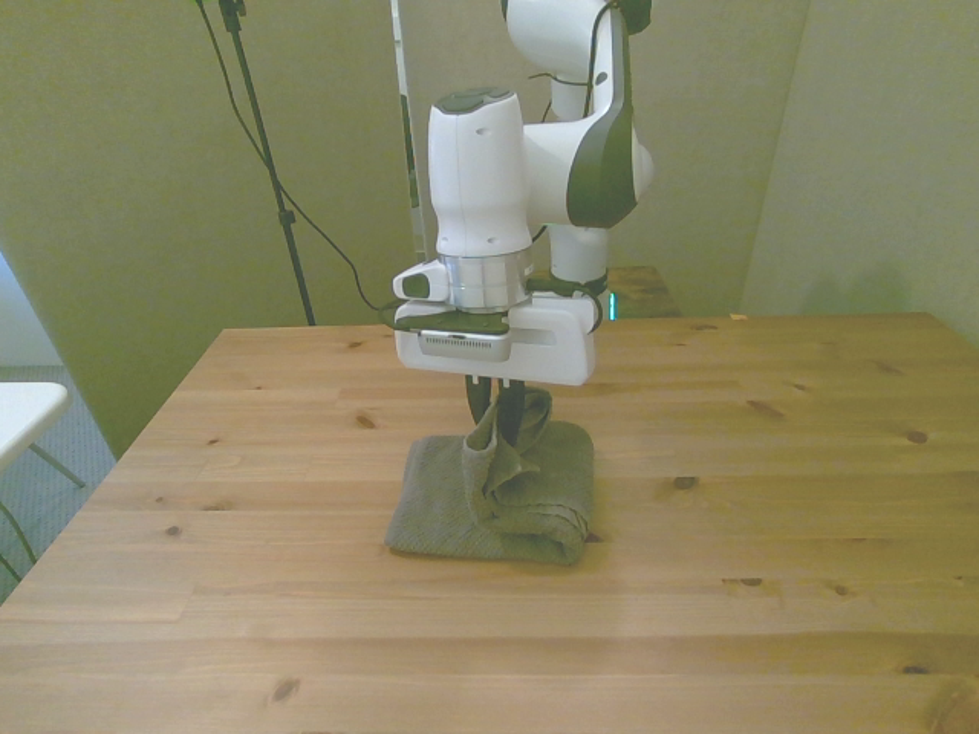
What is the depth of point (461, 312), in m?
0.562
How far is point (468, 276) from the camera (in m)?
0.525
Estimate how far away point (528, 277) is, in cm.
55.2
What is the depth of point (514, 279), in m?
0.534
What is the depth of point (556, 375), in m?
0.560
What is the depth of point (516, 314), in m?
0.551
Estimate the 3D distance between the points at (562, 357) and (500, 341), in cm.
6.0
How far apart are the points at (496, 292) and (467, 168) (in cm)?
10.7
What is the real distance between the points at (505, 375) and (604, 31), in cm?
36.0
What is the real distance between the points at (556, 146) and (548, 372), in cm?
20.6
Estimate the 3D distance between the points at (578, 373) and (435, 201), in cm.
19.9
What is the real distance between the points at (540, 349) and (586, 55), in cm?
31.8
